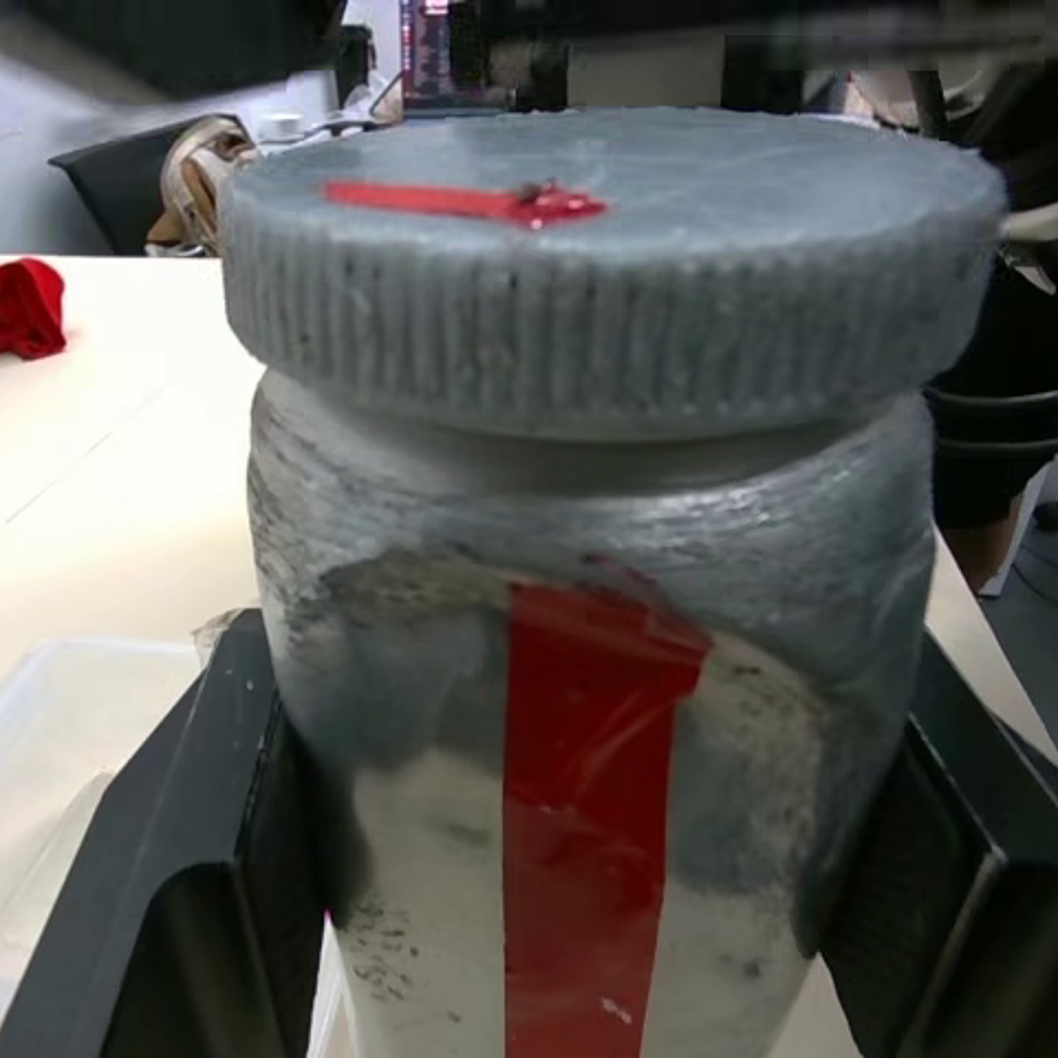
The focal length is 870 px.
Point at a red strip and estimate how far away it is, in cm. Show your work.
Pixel: (560, 805)
Edges: (503, 821), (663, 827)
Span in pixels = √((663 − 503)² + (827 − 821)²) = 160 px
Real span ≈ 1.1 cm
Distance from the camera = focal length × real span ÷ span in pixels = 870 × 1.1 ÷ 160 = 6.0 cm
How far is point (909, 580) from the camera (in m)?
0.06
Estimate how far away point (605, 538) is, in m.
0.05
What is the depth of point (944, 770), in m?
0.06
